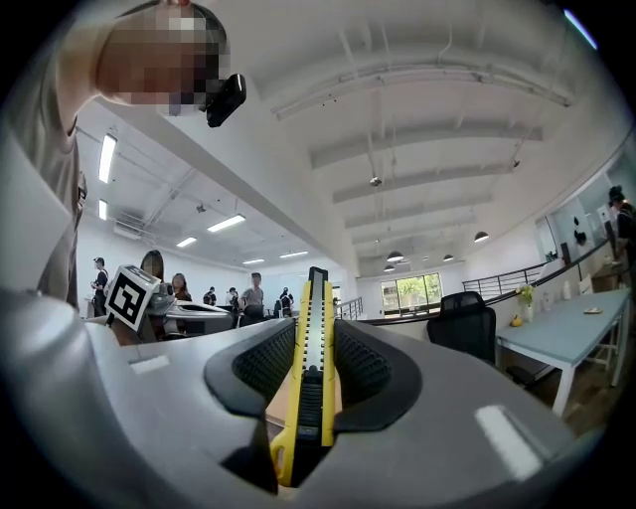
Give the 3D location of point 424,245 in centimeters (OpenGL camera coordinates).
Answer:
(496.4, 30.9, -611.4)

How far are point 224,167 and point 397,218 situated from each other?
5.020m

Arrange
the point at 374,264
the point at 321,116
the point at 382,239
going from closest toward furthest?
the point at 321,116, the point at 382,239, the point at 374,264

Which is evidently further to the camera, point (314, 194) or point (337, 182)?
point (337, 182)

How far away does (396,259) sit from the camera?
4.365 m

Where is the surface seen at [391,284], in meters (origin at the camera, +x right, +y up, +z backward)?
(3.407, -1.536, -6.497)

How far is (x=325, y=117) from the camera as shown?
186.8cm

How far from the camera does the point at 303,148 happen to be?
240.7cm

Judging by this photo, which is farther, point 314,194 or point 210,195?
point 210,195

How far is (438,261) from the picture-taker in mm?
5780

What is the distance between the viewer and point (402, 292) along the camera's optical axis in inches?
244.30

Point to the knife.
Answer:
[316, 297]

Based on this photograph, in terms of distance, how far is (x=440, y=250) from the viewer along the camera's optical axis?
230.95 inches

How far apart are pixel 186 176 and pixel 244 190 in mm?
2378

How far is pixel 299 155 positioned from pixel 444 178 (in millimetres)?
3581

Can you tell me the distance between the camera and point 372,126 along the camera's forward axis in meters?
2.000

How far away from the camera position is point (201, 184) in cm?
279.5

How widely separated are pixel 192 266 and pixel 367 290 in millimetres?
7838
